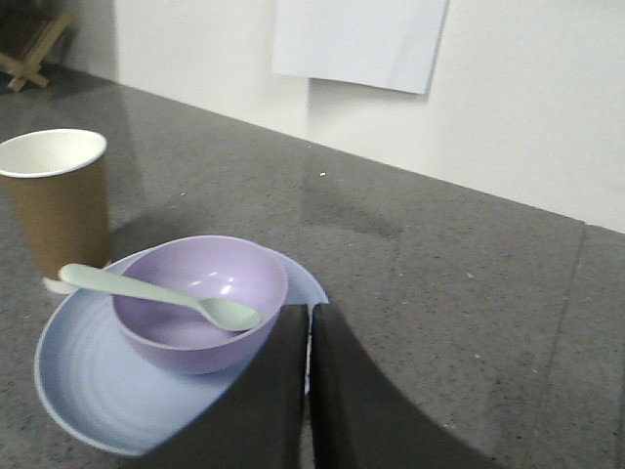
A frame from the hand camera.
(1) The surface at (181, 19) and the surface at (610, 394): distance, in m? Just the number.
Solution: 0.783
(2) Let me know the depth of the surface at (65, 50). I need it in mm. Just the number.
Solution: 1023
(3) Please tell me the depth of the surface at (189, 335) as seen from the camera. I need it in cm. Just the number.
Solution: 40.7
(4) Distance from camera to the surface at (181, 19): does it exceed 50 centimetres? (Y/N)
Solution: Y
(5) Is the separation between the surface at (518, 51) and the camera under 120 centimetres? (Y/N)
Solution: Y
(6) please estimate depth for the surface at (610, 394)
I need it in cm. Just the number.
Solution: 38.6
